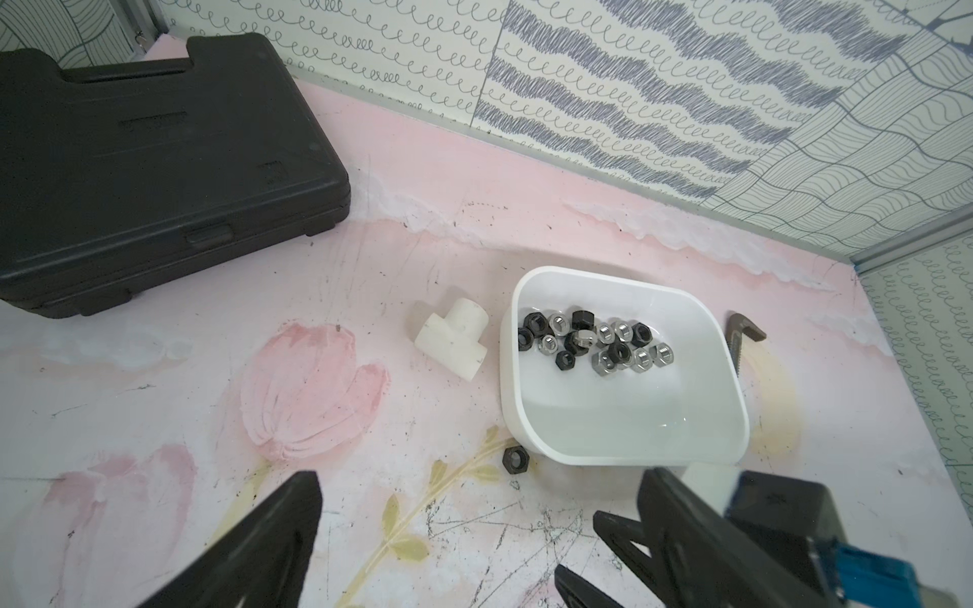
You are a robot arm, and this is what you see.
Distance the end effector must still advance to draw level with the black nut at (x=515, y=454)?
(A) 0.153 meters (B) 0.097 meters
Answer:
(A) 0.153 meters
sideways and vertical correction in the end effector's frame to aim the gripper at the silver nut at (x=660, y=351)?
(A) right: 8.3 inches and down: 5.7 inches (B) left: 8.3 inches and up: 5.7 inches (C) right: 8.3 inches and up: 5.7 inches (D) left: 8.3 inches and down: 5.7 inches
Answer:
(A) right: 8.3 inches and down: 5.7 inches
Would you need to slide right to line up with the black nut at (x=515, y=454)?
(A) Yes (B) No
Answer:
(A) Yes
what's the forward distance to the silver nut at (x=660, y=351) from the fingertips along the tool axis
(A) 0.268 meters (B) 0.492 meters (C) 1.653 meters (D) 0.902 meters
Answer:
(A) 0.268 meters
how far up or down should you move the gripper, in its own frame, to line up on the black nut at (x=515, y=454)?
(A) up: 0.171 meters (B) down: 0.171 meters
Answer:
(B) down: 0.171 meters
